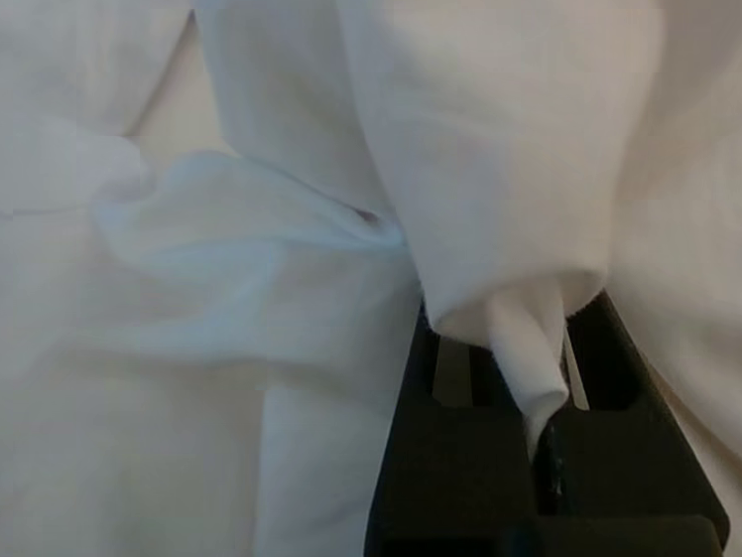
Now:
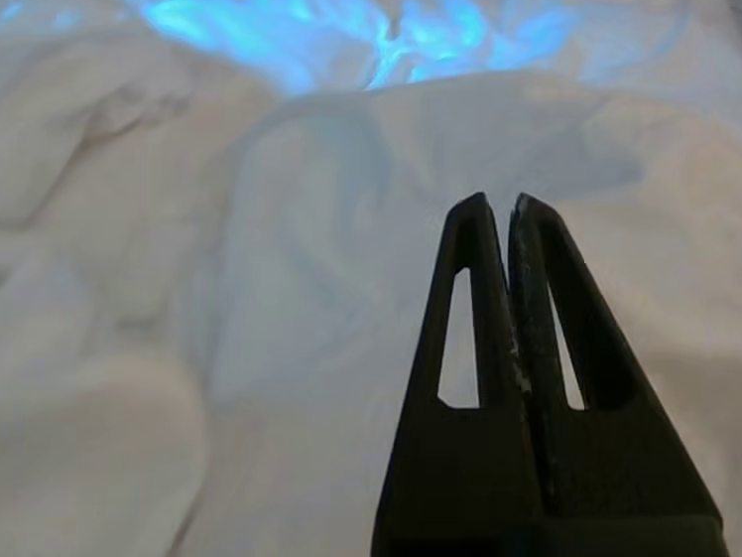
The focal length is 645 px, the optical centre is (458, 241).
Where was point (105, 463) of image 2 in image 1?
out of view
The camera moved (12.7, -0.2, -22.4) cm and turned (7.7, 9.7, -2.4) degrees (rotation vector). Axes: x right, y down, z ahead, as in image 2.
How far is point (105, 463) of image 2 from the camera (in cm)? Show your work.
Match in image 1: out of view, so can't triangulate
Estimated depth ≈ 35.2 cm
